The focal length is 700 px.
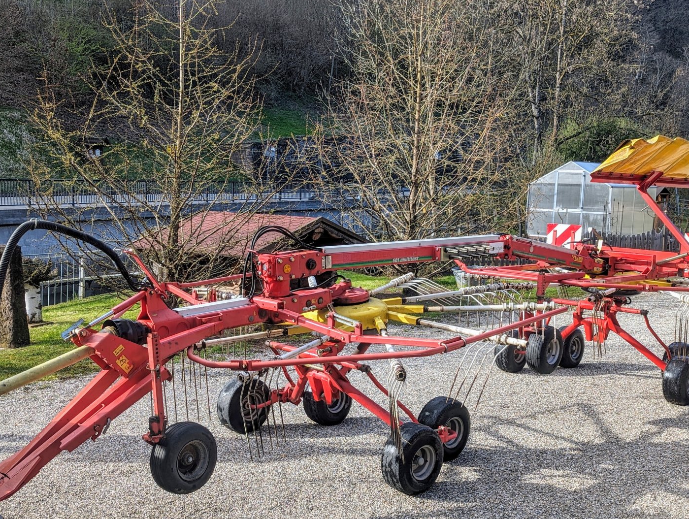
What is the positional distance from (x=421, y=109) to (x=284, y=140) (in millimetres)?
20962

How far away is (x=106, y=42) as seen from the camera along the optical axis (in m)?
40.5

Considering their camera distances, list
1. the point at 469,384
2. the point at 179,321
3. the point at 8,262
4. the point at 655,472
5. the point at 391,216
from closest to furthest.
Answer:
the point at 8,262
the point at 179,321
the point at 655,472
the point at 469,384
the point at 391,216

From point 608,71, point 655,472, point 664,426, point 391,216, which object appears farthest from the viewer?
point 608,71

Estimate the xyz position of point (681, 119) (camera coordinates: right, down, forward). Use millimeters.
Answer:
(19488, -8089, 40236)

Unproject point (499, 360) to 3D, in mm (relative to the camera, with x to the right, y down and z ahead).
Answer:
(1914, 1242, 8552)

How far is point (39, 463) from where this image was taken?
3928mm

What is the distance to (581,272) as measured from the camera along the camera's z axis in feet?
23.9

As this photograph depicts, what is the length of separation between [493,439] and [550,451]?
0.51m

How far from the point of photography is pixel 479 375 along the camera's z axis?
8.29 meters

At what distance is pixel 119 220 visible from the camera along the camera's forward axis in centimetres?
931

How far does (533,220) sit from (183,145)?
13195 mm

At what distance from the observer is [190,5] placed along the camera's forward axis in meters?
40.0

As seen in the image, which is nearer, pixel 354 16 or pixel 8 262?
pixel 8 262

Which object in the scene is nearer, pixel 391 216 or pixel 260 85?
pixel 391 216

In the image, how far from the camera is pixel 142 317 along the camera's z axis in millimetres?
4522

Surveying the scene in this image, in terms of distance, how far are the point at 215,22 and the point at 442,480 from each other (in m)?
43.6

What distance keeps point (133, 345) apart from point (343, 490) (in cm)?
193

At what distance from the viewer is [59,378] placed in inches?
321

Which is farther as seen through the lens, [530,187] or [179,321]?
[530,187]

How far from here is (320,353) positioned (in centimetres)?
554

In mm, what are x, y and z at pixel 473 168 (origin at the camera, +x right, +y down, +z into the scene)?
(2494, -1770, 13531)

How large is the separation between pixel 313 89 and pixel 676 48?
26665mm
